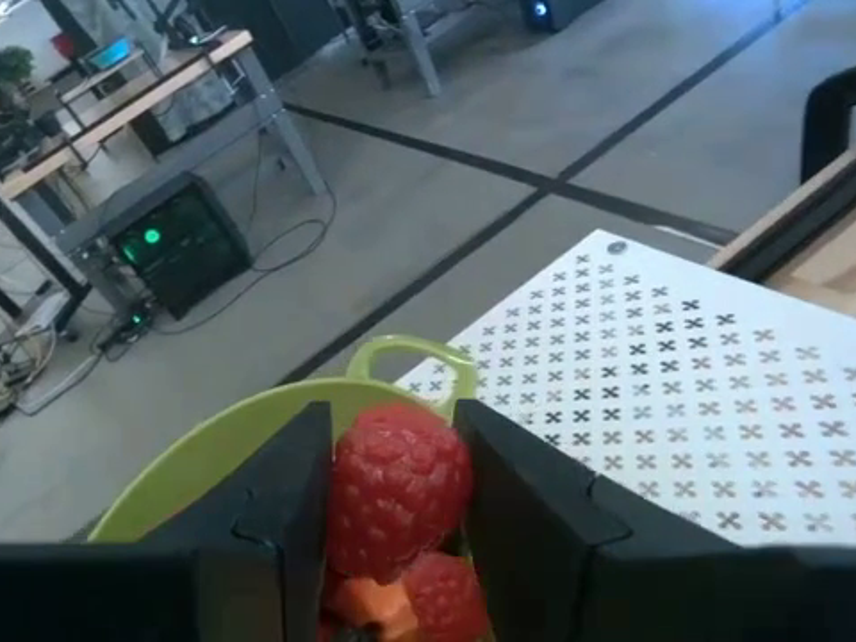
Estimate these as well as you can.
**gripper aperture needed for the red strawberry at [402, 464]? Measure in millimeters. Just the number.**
21

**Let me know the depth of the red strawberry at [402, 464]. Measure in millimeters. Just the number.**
84

